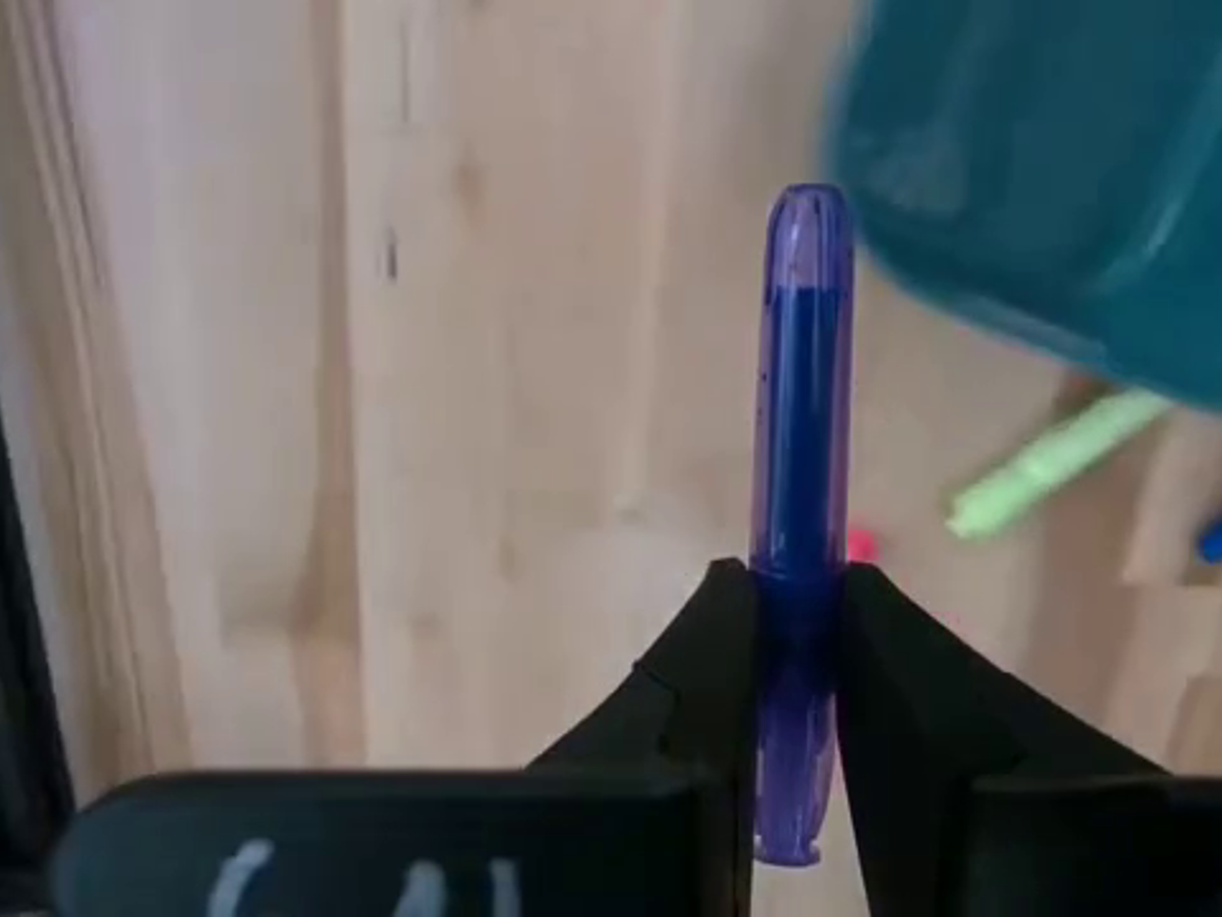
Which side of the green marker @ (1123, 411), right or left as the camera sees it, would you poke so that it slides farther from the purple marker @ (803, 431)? Left.
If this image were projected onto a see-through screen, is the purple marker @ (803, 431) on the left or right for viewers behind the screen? Left.
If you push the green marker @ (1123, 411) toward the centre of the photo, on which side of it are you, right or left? Right.
